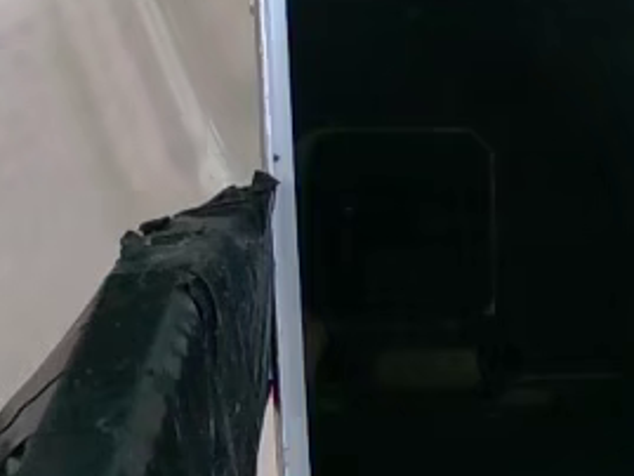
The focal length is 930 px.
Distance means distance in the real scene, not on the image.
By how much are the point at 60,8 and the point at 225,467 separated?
111 millimetres

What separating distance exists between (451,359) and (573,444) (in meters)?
0.015

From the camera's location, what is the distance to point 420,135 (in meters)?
0.098

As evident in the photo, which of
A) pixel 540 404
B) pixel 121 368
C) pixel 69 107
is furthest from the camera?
pixel 69 107

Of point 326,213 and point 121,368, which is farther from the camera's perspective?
point 326,213

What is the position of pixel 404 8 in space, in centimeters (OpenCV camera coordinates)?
(1.0, -2.5, 9.9)

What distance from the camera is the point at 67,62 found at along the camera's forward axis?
6.50 inches

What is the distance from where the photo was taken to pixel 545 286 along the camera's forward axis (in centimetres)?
9.6

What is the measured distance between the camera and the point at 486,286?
0.097 metres

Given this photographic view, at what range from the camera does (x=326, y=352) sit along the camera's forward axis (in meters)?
0.098

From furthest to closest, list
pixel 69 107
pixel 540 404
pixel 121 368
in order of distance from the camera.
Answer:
pixel 69 107 → pixel 540 404 → pixel 121 368

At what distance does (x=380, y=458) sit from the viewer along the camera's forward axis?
0.320 feet

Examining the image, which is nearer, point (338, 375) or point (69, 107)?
point (338, 375)

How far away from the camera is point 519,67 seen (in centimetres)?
9.7

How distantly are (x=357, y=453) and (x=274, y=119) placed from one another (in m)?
0.036

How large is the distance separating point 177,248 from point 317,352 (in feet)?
0.072

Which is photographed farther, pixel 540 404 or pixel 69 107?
pixel 69 107

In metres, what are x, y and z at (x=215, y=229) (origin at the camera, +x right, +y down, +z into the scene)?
(-0.009, -0.001, 0.088)

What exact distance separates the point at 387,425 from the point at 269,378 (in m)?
0.013

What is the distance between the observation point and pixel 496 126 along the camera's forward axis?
0.097 m

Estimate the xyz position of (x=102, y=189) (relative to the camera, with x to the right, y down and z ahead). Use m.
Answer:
(-0.036, -0.009, 0.163)

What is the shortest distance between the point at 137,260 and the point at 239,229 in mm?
12

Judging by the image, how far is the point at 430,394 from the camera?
97 mm
